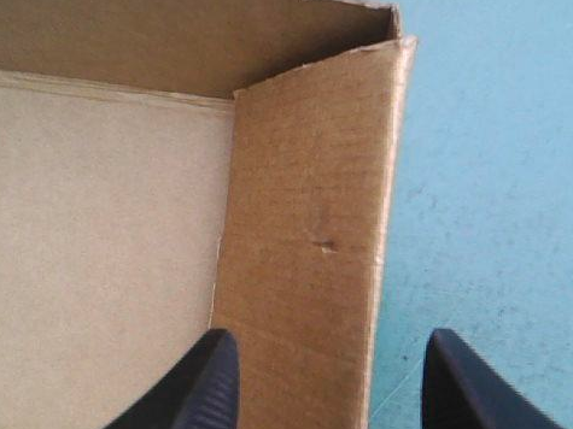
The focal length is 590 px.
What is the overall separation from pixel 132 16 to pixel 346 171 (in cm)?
9.0

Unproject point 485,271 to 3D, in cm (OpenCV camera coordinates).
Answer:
(9.0, 2.6, 26.4)

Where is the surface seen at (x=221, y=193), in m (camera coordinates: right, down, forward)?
(-0.029, -0.009, 0.270)

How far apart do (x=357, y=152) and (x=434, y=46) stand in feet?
0.418

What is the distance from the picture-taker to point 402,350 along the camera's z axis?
264mm

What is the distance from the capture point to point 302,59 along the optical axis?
8.32 inches

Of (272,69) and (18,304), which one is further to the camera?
(18,304)

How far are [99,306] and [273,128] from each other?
118 millimetres

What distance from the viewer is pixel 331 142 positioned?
0.181m

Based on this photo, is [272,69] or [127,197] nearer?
[272,69]

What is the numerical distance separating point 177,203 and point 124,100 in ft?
0.170

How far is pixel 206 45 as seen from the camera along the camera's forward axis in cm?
21.3

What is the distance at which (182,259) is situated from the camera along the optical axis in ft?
0.882

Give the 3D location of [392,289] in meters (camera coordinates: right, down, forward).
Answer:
(0.048, 0.034, 0.266)

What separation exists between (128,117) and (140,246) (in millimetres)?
58

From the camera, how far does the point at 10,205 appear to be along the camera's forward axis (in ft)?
0.906

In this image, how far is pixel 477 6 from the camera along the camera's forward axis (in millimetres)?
269

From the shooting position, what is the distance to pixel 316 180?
188 millimetres

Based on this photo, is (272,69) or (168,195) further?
(168,195)

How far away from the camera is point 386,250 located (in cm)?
26.7

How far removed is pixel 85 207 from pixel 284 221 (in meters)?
0.112
